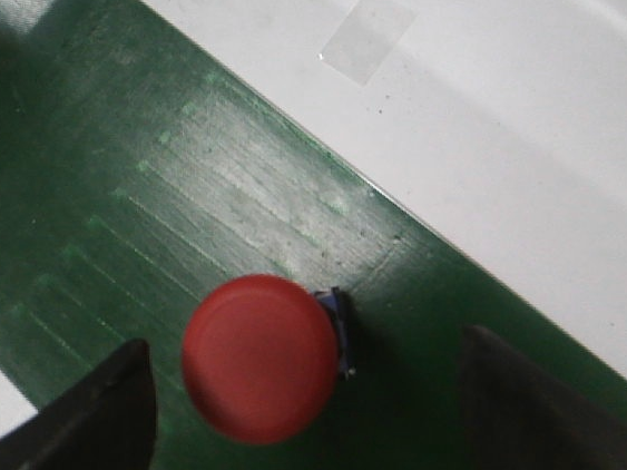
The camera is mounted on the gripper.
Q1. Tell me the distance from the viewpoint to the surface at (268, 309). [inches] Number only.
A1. 4.8

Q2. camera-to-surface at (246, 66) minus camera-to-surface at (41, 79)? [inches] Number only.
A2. 2.4

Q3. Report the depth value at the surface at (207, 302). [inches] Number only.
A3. 4.9

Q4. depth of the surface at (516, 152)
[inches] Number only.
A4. 10.6

